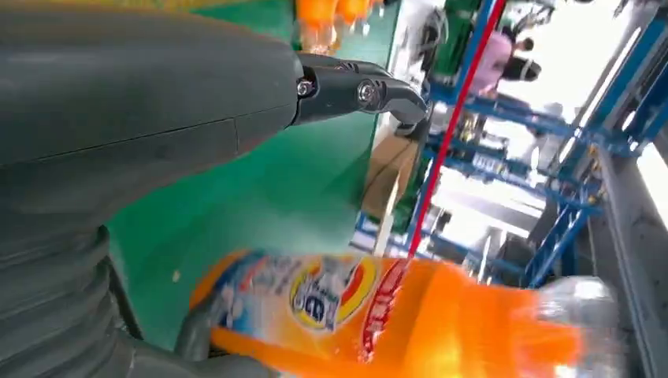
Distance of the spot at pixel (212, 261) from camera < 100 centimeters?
Yep.
